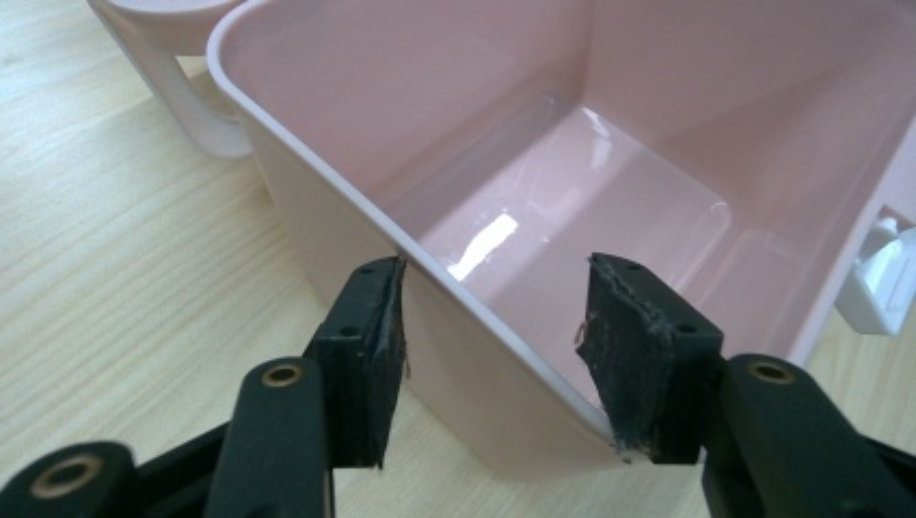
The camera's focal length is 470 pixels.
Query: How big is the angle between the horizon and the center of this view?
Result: 60 degrees
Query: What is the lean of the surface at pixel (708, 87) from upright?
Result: 4 degrees
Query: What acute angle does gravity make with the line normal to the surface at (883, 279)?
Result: 20 degrees
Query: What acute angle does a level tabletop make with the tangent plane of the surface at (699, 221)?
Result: 1 degree
